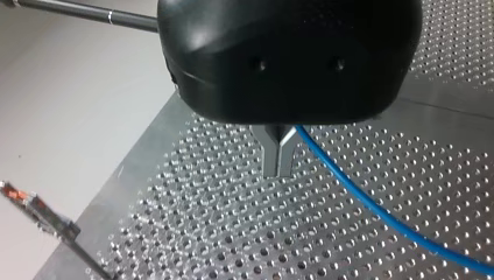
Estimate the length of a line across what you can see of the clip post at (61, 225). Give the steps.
Physical size ≈ 1.8 cm
Edges: (53, 236), (68, 218)
Size in the image = sqrt((68 - 53)^2 + (236 - 218)^2) = 23 px
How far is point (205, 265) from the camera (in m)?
0.362
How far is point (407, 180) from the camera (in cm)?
41.4
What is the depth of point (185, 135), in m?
0.473
